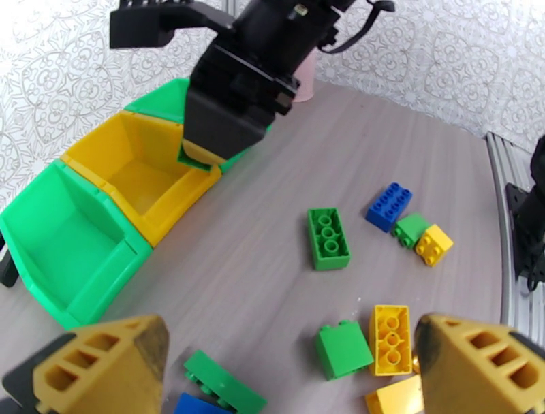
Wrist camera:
1. Going by the picture, should the blue brick at (392, 201) be shifted right or left to make it less off-centre? Answer in JSON.
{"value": "left"}
2. If the two were slid sideways, each keeping its distance from the camera, until they overlapped in the picture, which of the blue brick at (392, 201) or the green brick at (341, 345) would be on top? Answer in JSON.
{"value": "the green brick"}
3. If the camera panned left, would the blue brick at (392, 201)'s distance from the centre of the view grow? Answer in JSON.
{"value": "yes"}
4. Where would the yellow lego at (434, 243) land, top or bottom, once the image is given a quarter-turn clockwise? Answer in JSON.
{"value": "bottom"}
5. With equal real widths, which would appear wider in the image: the green brick at (341, 345) or the blue brick at (392, 201)? Answer in JSON.
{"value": "the green brick"}
6. If the camera were focused on the blue lego at (190, 404), would switching to the yellow lego at (434, 243) mean focusing nearer? Answer in JSON.
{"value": "no"}
